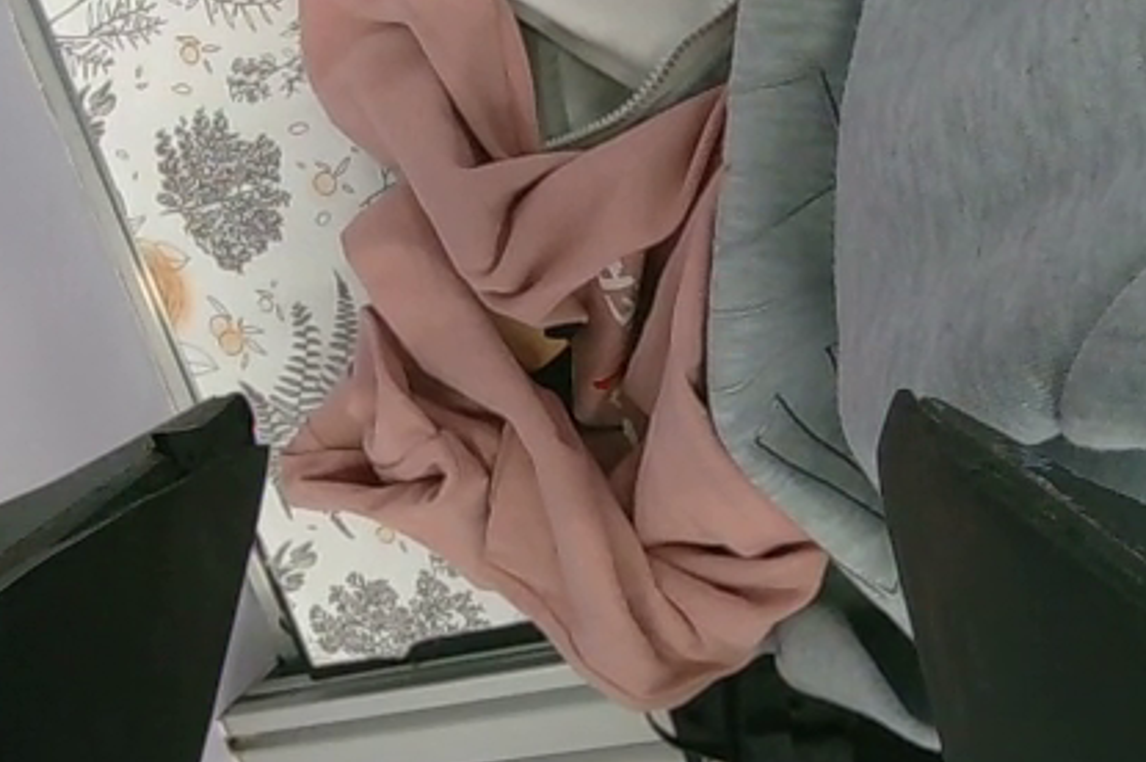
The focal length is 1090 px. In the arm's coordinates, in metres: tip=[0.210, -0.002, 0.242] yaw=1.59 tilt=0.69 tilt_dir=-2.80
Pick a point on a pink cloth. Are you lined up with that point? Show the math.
Pink cloth: at (498, 282)
Going straight down, the gripper lands at: (708, 251)
Gap right in the image ~ -0.061 m
Gap up in the image ~ -0.016 m
Image right, in the arm's axes = (cos(yaw), sin(yaw)) = (cos(1.59), sin(1.59)) = (-0.019, 1.000)
Image up, in the arm's axes = (-sin(yaw), cos(yaw)) = (-1.000, -0.019)
Move = gap right * image right + gap up * image up = -0.061 * (-0.019, 1.000) + (-0.016) * (-1.000, -0.019) = (0.017, -0.061) m
Target = tip + move = (0.210, -0.002) + (0.017, -0.061) = (0.227, -0.063) m
Length of the move = sqrt(0.017**2 + (-0.061)**2) = 0.063 m
Lined up (within 0.02 m)? 0.063 >= 0.02, so no
